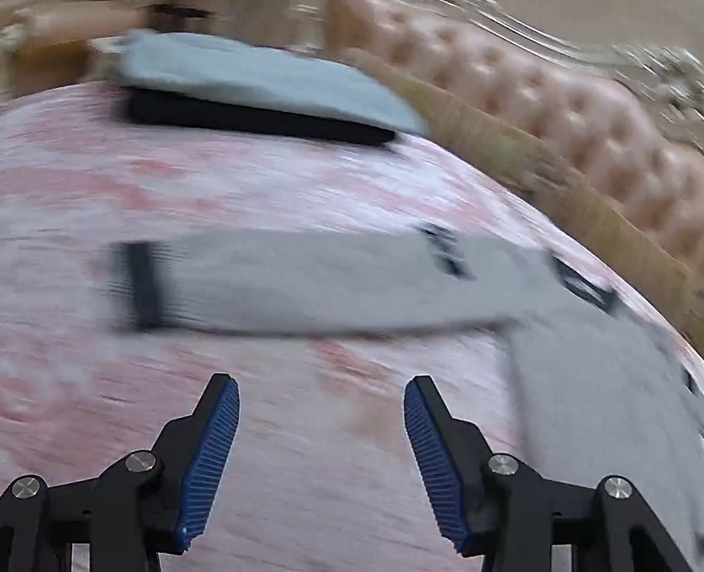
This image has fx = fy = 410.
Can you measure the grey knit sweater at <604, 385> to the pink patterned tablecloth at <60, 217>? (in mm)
436 millimetres

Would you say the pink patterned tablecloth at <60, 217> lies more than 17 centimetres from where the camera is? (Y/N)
Y

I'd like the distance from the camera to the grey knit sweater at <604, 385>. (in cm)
29.0 centimetres

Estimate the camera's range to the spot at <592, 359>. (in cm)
31.0 centimetres

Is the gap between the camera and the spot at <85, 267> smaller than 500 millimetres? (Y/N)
Y

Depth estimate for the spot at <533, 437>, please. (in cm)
23.3 centimetres

